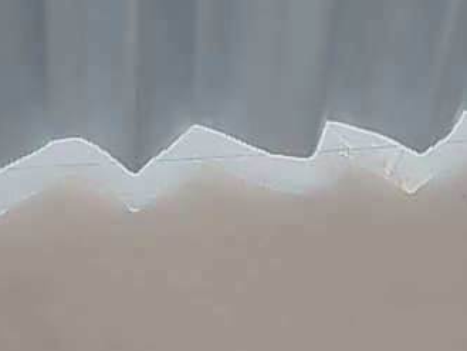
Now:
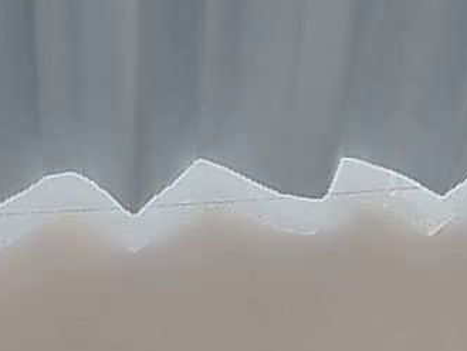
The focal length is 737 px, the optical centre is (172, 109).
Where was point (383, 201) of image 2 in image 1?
[366, 160]
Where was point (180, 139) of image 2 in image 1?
[177, 105]
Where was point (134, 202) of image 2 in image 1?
[134, 162]
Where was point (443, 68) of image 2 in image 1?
[418, 37]
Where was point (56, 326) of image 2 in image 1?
[62, 270]
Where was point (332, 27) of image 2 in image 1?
out of view
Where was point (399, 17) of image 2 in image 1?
out of view
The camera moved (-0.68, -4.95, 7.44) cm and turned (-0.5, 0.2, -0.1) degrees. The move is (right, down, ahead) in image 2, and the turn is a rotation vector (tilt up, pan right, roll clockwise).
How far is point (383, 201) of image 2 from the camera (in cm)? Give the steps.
Match in image 1: (366, 160)
Lens distortion: too large to triangulate
Depth ~ 89.5 cm
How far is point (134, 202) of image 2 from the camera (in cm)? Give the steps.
Match in image 1: (134, 162)
Lens distortion: small
With the camera's turn undone = (134, 162) rotated by (0.5, -0.2, 0.1) degrees = (131, 155)
Disparity in y = 155 - 202 = -47 px
Pixels from centre = 155 - 109 = 46 px
Depth = (focal length * move down - pixels from centre * move ahead) / disparity = (737 * (-4.95) - 46 * 7.44) / (-47) = (-3648.15 - 342.24) / (-47) = -3990.39 / (-47) = 84.9 cm
